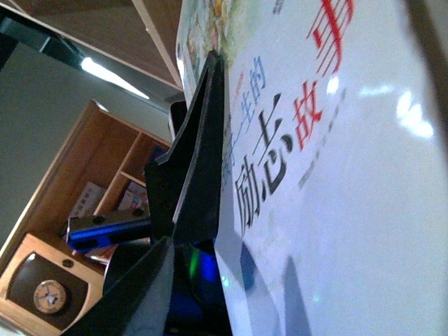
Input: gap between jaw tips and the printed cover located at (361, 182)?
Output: 4.2cm
